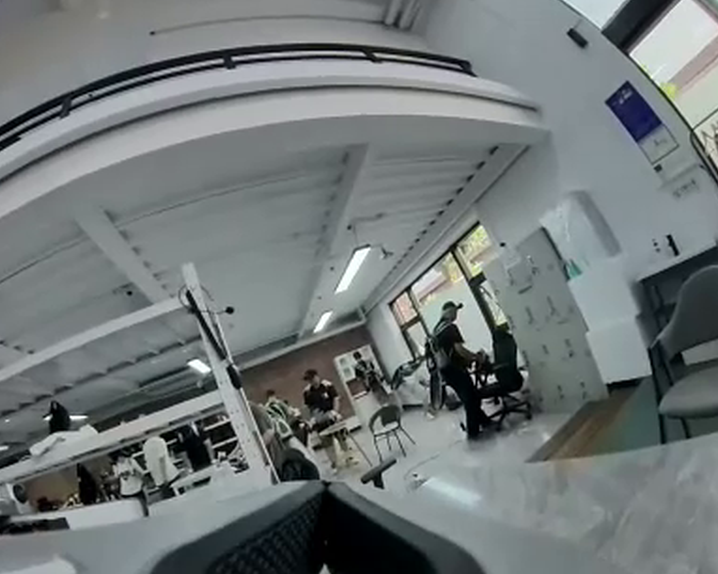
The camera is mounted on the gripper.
Question: So how far away from us is the point at (x=403, y=89) in this picture (centimetres)? Digits only.
Answer: 192

Question: I'd like the distance from the camera to the point at (x=200, y=302). I need it in centimetres. Digits only.
Answer: 106

Question: Let me check the distance from the point at (x=403, y=89) to the point at (x=200, y=302). I need it in centimetres. Digits only.
Answer: 196

